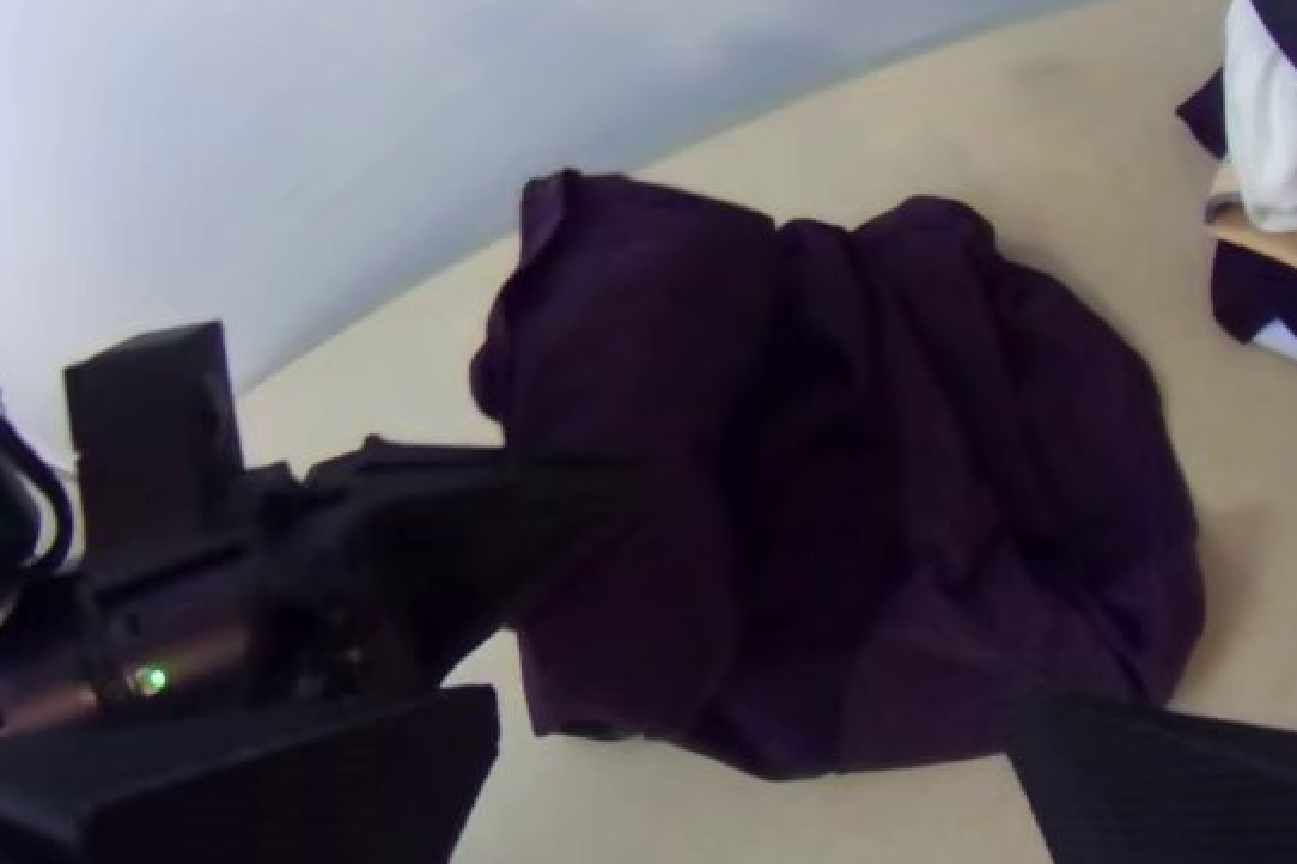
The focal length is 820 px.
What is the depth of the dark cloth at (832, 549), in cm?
31.7
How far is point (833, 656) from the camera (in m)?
0.299
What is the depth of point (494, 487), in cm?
18.0
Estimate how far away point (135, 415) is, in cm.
14.6
